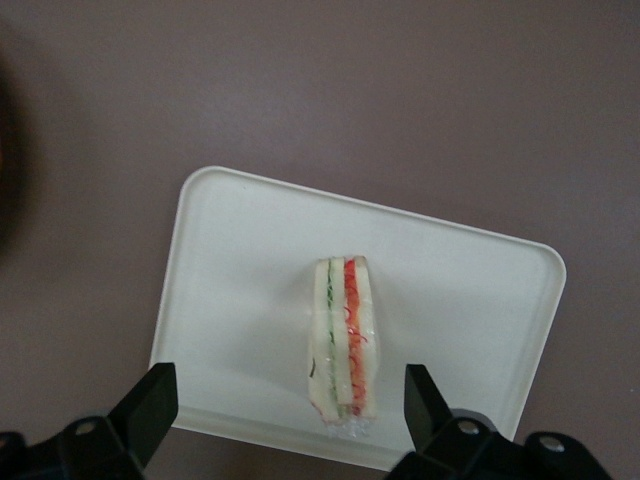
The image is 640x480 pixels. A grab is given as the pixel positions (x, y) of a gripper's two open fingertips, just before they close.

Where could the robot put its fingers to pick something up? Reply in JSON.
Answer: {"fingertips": [[294, 369], [399, 365]]}

